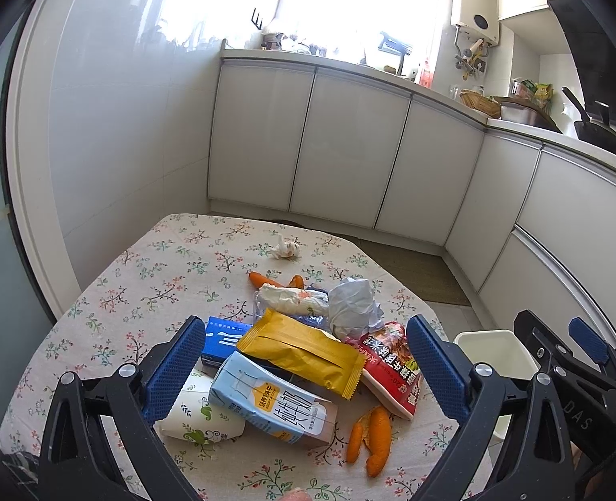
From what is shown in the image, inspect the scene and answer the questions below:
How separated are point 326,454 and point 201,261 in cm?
34.7

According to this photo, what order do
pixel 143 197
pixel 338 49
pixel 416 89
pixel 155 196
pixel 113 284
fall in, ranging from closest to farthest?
pixel 113 284
pixel 143 197
pixel 155 196
pixel 416 89
pixel 338 49

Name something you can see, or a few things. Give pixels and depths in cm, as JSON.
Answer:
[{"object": "light blue milk carton", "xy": [270, 401], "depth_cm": 18.9}, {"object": "floral tablecloth", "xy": [147, 277], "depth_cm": 34.4}, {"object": "blue box", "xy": [223, 341], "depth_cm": 24.3}, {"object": "small tissue wad", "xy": [284, 249], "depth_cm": 44.1}, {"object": "white wrapper", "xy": [291, 299], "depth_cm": 29.9}, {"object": "paper cup", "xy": [199, 418], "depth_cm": 16.8}]

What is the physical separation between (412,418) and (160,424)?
27.5 centimetres

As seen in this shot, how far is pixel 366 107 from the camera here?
847 millimetres

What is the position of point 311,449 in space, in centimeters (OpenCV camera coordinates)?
(0.3, 20.0, 19.0)

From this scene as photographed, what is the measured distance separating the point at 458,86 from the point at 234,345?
69.38 inches

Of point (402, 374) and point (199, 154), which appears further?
point (199, 154)

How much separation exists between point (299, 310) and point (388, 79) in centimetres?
93.4

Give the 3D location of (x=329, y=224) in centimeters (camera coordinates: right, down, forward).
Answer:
(9.9, -11.8, 114.7)

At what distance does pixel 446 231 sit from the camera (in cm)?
109.7

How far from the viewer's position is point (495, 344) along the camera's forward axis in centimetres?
38.2

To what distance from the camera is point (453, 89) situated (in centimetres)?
108.6

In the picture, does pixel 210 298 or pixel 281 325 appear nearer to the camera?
pixel 281 325

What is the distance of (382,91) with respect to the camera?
2.639ft

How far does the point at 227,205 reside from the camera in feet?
3.692

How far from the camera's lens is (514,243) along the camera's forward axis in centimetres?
64.1

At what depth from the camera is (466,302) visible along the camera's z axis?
2.947 ft
